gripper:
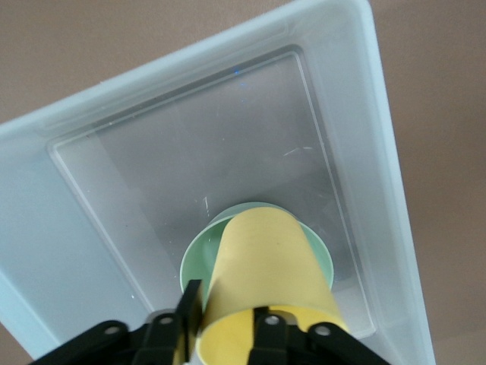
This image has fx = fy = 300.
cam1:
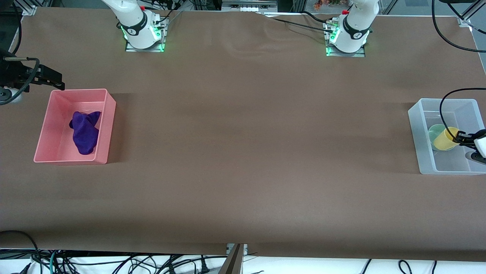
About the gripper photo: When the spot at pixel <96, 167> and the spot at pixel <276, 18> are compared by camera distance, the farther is the spot at pixel <96, 167>.
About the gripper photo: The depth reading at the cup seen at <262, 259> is 157 mm.
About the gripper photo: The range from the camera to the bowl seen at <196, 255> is 252 mm.
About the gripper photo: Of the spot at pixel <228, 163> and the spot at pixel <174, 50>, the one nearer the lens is the spot at pixel <174, 50>.
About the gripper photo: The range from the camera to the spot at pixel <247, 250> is 168 mm.
